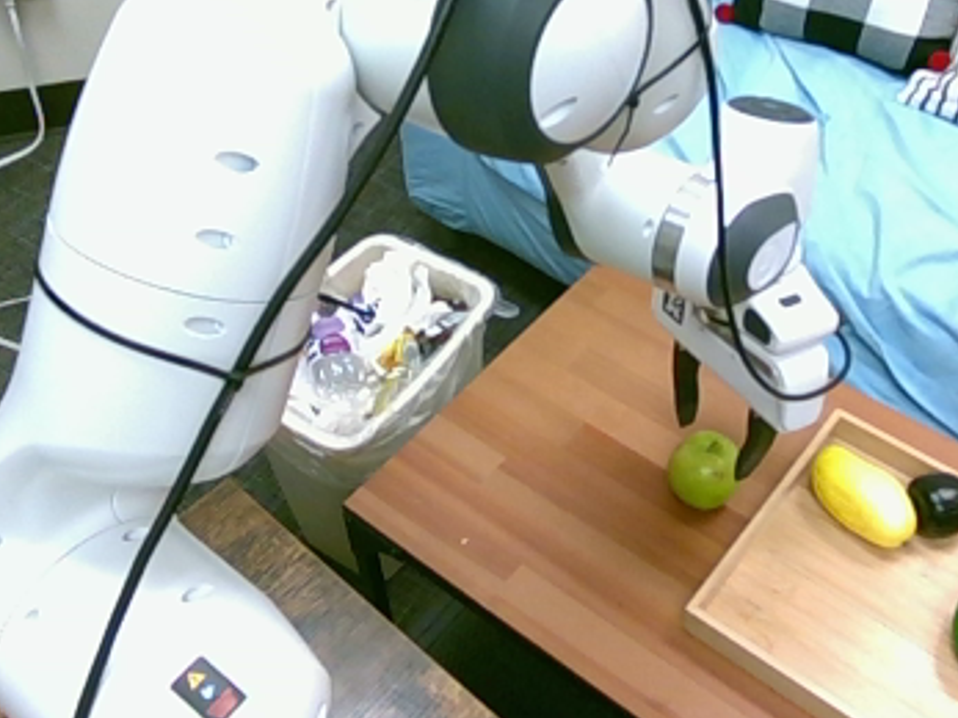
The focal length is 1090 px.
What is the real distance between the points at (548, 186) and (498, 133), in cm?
38.1
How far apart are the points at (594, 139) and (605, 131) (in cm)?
2.0
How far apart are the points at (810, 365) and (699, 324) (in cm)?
12.5
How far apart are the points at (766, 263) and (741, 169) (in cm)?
7.0
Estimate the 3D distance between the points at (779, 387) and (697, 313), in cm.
12.2
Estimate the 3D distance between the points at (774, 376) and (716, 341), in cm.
7.7
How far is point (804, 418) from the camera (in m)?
0.89
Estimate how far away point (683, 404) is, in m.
1.04
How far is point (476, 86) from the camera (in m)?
0.41
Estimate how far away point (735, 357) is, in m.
0.93
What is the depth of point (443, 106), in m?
0.43
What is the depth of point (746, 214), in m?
0.77
